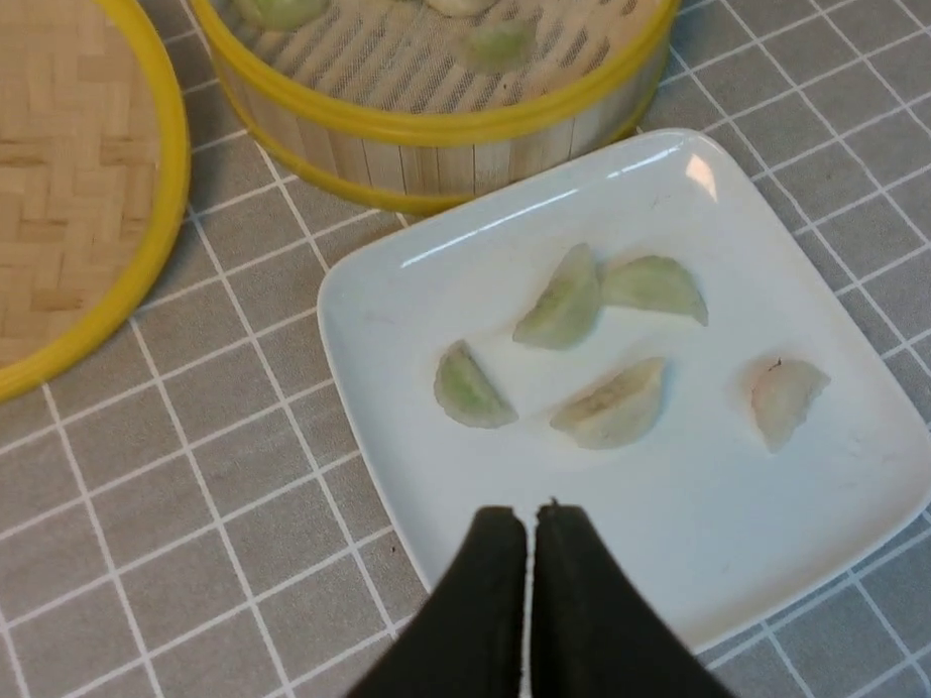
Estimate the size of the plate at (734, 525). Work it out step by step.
Actual size ≈ 23.6 cm
Edge pixels: (522, 183), (734, 632)
Size in the image = sqrt((734 - 522)^2 + (632 - 183)^2) = 497 px
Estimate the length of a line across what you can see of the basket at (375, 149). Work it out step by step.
Actual size ≈ 22.6 cm
Edge pixels: (224, 93), (654, 93)
Size in the image = 654 - 224 = 430 px
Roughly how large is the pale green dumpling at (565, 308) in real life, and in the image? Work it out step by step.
Actual size ≈ 4.8 cm
Edge pixels: (540, 347), (596, 265)
Size in the image = sqrt((596 - 540)^2 + (347 - 265)^2) = 99 px
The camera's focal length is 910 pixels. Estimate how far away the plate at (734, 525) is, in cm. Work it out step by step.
Depth = focal length * actual size / size in the image = 910 * 23.6 / 497 = 43.2 cm
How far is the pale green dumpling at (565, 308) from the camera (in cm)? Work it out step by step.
Depth = focal length * actual size / size in the image = 910 * 4.8 / 99 = 44.1 cm
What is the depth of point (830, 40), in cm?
53.9
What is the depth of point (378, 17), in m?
0.496
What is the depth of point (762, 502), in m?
0.417
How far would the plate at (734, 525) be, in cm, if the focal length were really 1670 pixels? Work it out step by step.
Depth = focal length * actual size / size in the image = 1670 * 23.6 / 497 = 79.3 cm
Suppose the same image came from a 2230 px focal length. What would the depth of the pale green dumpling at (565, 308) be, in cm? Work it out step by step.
Depth = focal length * actual size / size in the image = 2230 * 4.8 / 99 = 108.1 cm
